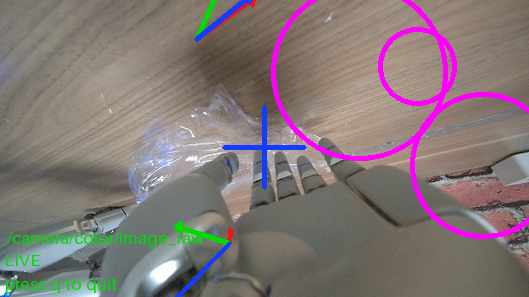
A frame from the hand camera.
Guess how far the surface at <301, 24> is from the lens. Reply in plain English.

As far as I can tell, the surface at <301, 24> is 11.9 centimetres from the camera.

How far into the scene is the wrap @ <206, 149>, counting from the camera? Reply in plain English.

From where the picture was taken, the wrap @ <206, 149> is about 21.6 centimetres away.

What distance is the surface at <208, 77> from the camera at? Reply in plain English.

In camera coordinates, the surface at <208, 77> has a depth of 14.7 centimetres.

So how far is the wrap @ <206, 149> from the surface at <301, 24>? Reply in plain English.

Measured point to point, the wrap @ <206, 149> and the surface at <301, 24> are 15.0 centimetres apart.

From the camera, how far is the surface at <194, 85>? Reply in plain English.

The camera sees the surface at <194, 85> at a depth of 15.3 centimetres.

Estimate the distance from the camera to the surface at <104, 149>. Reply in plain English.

The range from the camera to the surface at <104, 149> is 22.2 centimetres.

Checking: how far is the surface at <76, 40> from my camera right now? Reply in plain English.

The estimated depth of the surface at <76, 40> from the camera is 11.5 centimetres.

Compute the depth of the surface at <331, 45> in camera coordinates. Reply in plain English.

In this image, the depth of the surface at <331, 45> is roughly 13.3 centimetres.

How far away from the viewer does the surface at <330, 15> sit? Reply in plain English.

Relative to the camera, the surface at <330, 15> sits at a depth of 11.5 centimetres.

